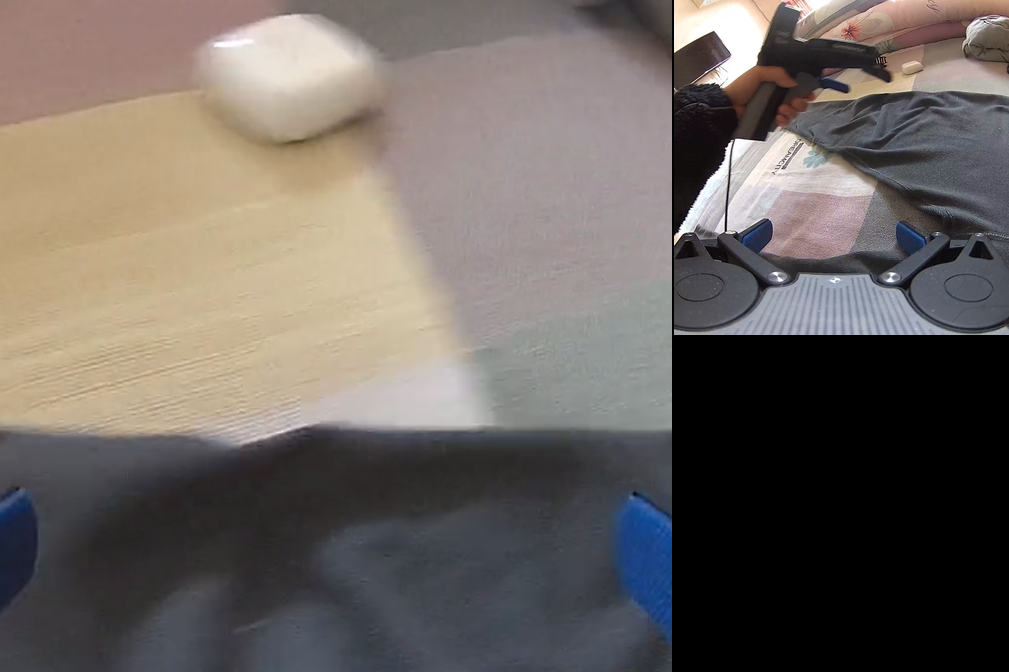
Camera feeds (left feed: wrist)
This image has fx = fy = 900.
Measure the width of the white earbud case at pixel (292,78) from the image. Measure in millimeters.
58 millimeters.
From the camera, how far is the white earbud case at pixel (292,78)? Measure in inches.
11.1 inches.
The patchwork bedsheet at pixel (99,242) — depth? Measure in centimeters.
25.2 centimeters.
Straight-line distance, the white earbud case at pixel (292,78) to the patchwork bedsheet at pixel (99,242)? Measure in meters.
0.081 meters.
